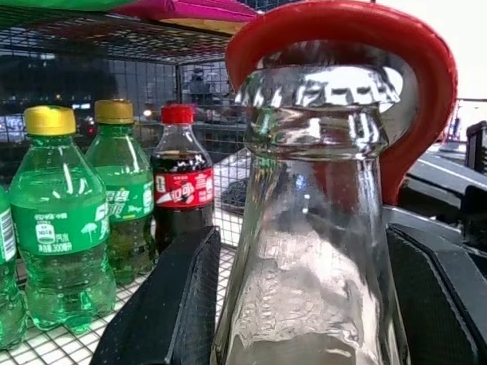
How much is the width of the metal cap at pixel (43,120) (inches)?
0.8 inches

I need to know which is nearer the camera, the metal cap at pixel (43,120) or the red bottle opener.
The red bottle opener

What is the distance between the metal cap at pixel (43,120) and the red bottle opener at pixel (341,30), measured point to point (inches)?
9.9 inches

